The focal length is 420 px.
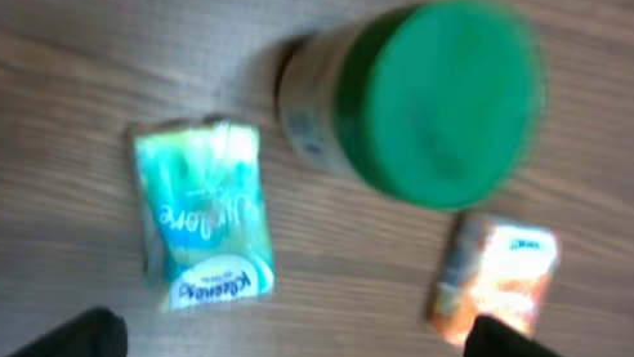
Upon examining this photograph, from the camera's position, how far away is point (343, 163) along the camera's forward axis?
145 mm

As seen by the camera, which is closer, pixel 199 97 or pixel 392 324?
pixel 199 97

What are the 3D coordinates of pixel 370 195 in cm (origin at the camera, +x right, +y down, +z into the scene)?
(2.8, 0.9, 22.3)

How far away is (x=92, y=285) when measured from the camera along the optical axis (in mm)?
176

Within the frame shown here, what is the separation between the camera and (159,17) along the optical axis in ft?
0.551

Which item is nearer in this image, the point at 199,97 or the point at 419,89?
the point at 419,89

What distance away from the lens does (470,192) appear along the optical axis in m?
0.140

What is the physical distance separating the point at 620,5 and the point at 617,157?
0.098m

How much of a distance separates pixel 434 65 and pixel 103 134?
13.0cm

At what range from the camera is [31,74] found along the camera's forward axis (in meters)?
0.154

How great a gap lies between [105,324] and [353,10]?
171 millimetres

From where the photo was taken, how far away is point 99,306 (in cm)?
17.9

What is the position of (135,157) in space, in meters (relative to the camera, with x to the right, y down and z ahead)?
(-0.066, -0.007, 0.149)

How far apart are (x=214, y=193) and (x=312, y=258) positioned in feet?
0.250

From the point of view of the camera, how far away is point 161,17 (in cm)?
16.8

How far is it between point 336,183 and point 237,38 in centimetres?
8.4

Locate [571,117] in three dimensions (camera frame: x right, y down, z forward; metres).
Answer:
(0.160, -0.038, 0.271)

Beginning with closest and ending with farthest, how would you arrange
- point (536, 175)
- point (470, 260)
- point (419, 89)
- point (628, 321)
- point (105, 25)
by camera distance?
1. point (419, 89)
2. point (105, 25)
3. point (470, 260)
4. point (536, 175)
5. point (628, 321)

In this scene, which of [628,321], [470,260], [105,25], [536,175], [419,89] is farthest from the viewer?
[628,321]

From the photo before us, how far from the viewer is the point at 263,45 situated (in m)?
0.187

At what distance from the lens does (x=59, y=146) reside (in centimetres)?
16.2

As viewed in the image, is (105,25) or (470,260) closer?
(105,25)

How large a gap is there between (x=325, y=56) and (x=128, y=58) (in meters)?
0.081
